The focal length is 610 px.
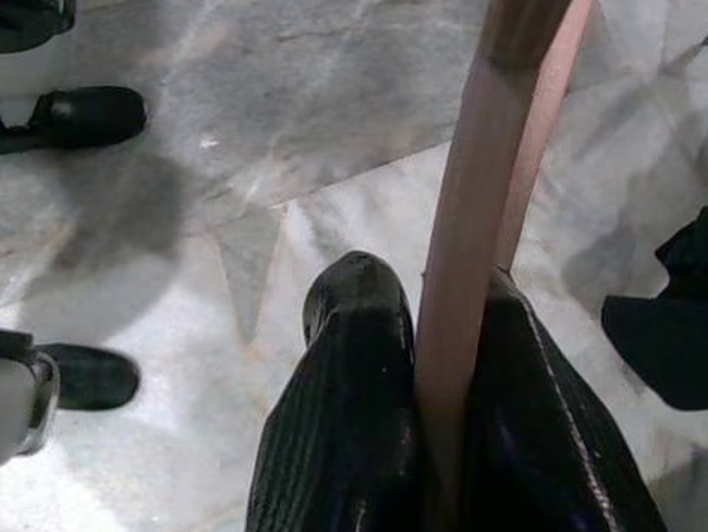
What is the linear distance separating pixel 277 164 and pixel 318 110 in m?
0.093

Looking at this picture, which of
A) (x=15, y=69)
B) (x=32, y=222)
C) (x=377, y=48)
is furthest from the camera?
(x=377, y=48)

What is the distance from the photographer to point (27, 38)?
39.4cm

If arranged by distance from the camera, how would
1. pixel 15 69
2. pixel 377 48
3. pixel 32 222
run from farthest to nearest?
pixel 377 48
pixel 32 222
pixel 15 69

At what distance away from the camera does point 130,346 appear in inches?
27.98

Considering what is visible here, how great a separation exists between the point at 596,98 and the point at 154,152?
2.120ft

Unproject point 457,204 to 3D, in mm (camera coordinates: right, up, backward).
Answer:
(10, 6, -61)

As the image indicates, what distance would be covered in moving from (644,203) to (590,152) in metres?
0.115

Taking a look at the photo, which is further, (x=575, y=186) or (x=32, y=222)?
(x=575, y=186)

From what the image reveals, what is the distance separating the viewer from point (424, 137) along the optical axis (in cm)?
82.6

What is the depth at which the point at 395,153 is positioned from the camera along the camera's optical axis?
0.813 m

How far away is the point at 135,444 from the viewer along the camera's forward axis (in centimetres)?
70.9

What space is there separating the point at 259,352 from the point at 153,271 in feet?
0.517

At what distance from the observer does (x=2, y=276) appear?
0.680 metres

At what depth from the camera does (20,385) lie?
374 mm

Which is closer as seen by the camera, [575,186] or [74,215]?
[74,215]

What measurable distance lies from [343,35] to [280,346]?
0.422 metres

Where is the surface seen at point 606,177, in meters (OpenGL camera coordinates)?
(0.379, 0.132, -0.901)

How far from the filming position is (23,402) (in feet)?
1.229

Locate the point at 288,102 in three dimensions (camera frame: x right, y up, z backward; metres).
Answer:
(-0.086, 0.211, -0.783)

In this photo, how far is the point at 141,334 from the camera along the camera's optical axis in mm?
714

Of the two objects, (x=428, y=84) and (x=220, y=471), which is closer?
(x=220, y=471)
